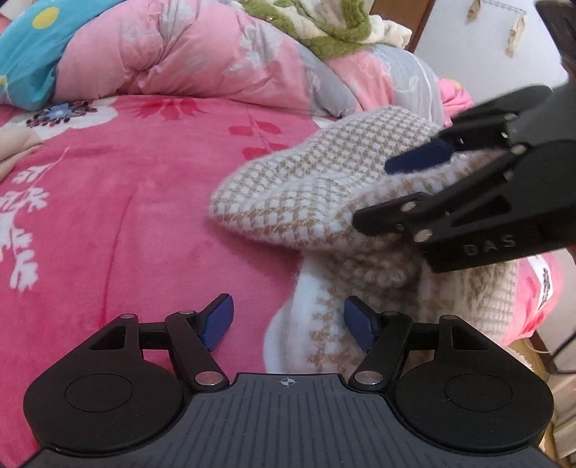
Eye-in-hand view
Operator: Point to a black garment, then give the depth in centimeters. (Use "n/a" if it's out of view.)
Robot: n/a
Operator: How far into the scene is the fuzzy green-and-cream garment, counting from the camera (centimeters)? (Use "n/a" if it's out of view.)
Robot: 43.9 cm.
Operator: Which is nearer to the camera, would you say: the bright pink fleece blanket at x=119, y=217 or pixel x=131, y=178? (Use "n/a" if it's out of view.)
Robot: The bright pink fleece blanket at x=119, y=217.
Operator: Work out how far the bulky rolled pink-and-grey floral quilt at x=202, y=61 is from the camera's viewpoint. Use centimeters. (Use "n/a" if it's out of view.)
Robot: 38.4 cm.
